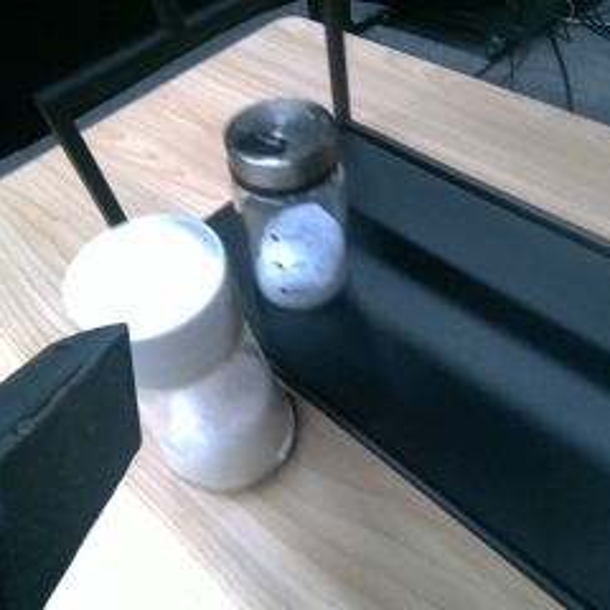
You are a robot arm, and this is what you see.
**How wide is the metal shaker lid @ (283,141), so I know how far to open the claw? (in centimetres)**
5.0 cm

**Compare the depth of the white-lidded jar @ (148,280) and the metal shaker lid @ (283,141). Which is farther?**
the metal shaker lid

